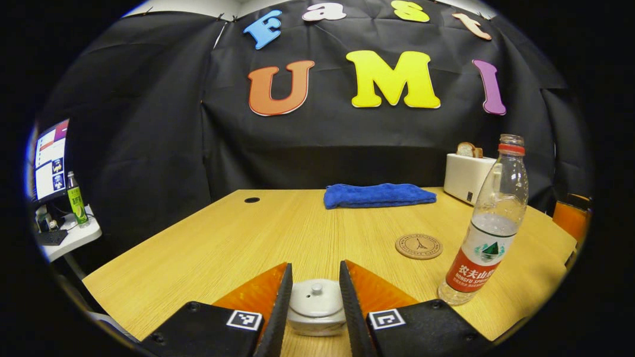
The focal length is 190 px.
[request] The small white teapot at column 316, row 312 and the wooden table at column 272, row 231: how much farther off is the second one (m)? Number only.
[reply] 0.277
[request] Could you work out the distance between the small white teapot at column 316, row 312 and the wooden table at column 272, row 231 (m)? Number only.
[reply] 0.293
[request] For the log: distance between the round cork coaster at column 419, row 246 and the surface at column 238, row 156 (m)? Number only.
[reply] 0.781
[request] closer to camera: the folded blue towel at column 378, row 195 or the round cork coaster at column 419, row 246?
[reply] round cork coaster
[request] I need to know: is the surface at column 237, row 114 over 0.3 meters from the camera? True or false?
[reply] true
[request] I'd like to know the distance between the surface at column 394, row 62 and the surface at column 401, row 77. (Unit: m) Number only.
[reply] 0.083
[request] From where this photo was taken, how far away is the surface at column 339, row 297 (m)? Number only.
[reply] 0.106
